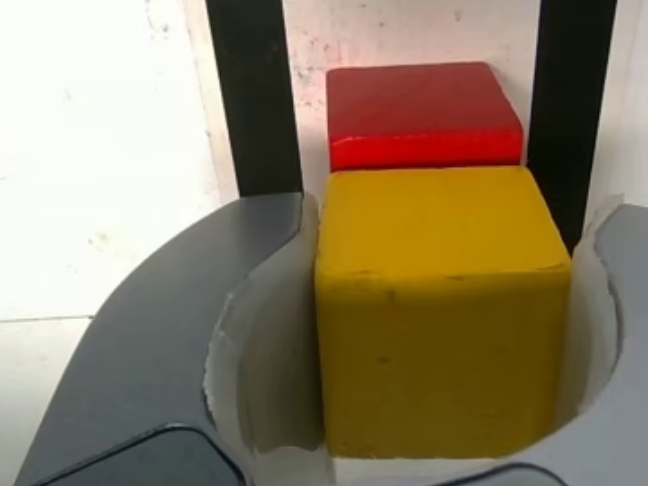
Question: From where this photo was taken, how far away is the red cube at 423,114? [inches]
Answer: 6.0 inches

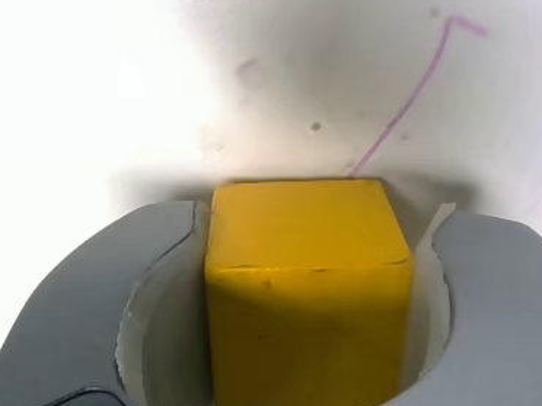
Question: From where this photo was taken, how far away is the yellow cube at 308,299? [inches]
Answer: 4.2 inches

